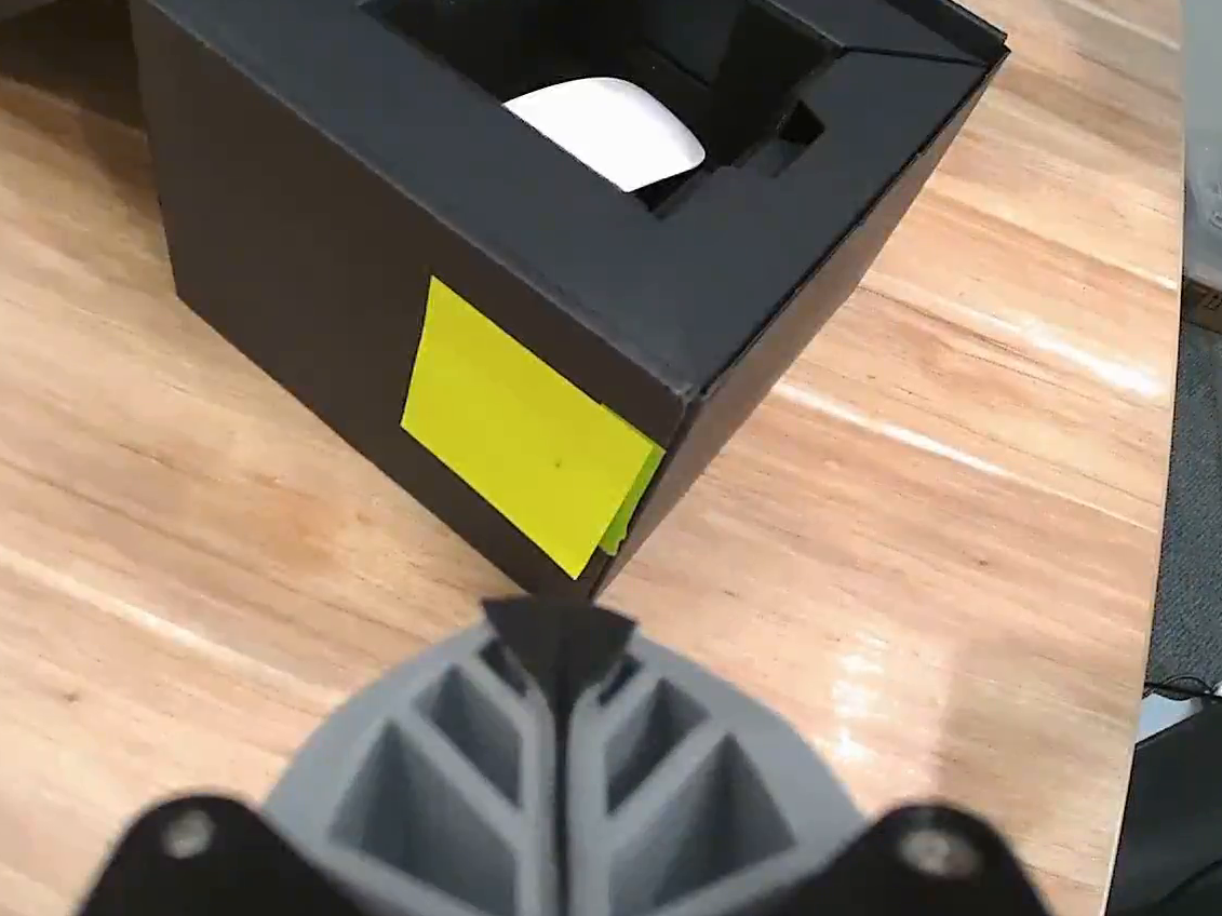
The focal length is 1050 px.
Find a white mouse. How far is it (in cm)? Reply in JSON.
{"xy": [596, 117], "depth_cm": 39.7}
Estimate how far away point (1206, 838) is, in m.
0.690
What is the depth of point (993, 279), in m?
0.525
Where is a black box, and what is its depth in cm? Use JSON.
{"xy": [529, 339], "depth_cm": 28.8}
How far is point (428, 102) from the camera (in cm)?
30.9
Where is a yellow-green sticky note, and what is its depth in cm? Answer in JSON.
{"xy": [558, 466], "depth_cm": 31.3}
